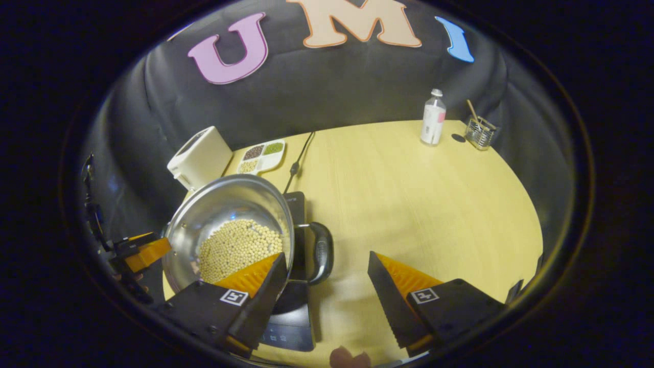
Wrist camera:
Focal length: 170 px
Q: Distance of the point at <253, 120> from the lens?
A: 489 millimetres.
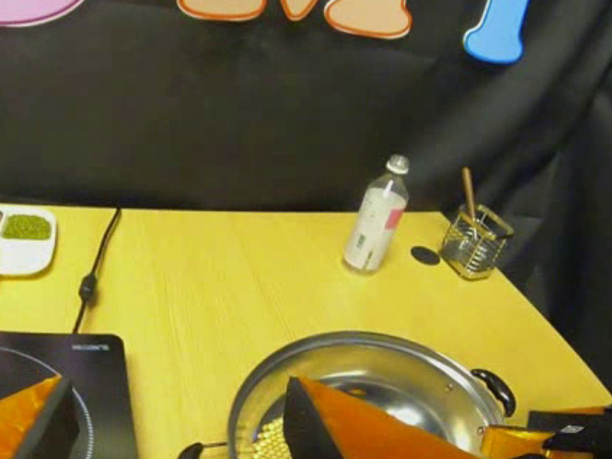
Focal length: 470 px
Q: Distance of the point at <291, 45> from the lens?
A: 576 millimetres.
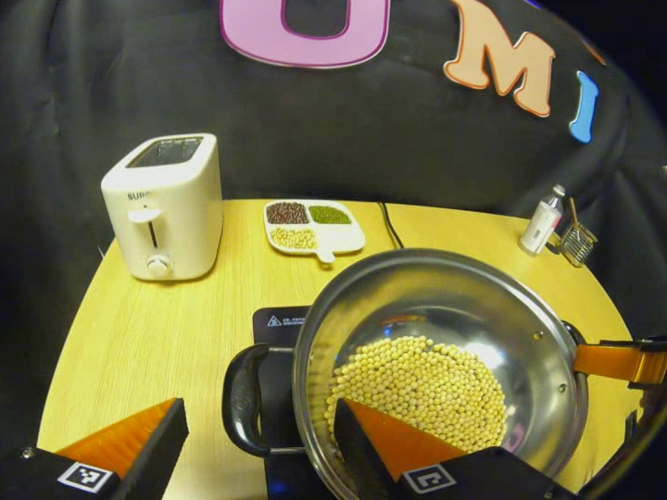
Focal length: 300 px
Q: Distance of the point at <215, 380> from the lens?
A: 243 millimetres.
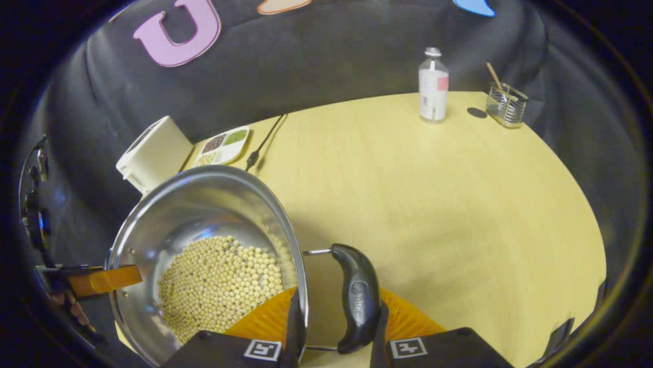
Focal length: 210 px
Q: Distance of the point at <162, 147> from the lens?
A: 449 millimetres.
